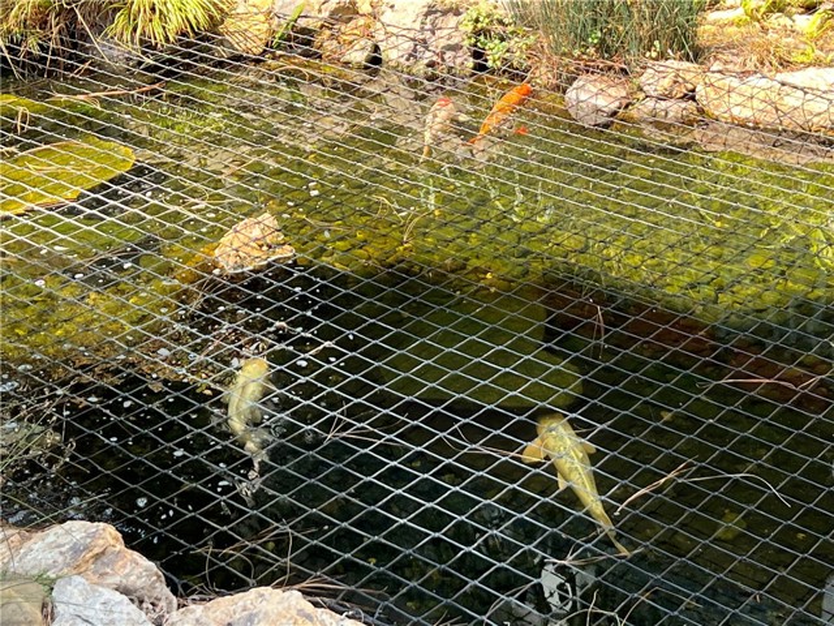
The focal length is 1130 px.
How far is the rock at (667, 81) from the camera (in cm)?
566.0
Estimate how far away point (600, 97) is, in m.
5.66
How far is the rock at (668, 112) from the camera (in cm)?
563.3
